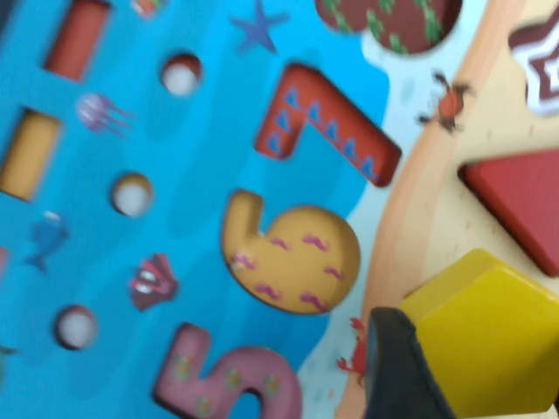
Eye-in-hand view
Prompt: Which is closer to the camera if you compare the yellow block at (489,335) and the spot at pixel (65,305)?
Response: the yellow block at (489,335)

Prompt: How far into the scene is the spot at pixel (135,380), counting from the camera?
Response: 14.0 centimetres

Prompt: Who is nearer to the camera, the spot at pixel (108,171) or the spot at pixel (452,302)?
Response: the spot at pixel (452,302)

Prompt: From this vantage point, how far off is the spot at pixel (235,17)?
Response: 14.8 centimetres

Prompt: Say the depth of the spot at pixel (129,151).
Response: 14.7 centimetres

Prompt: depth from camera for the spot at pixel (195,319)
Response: 14.1 centimetres

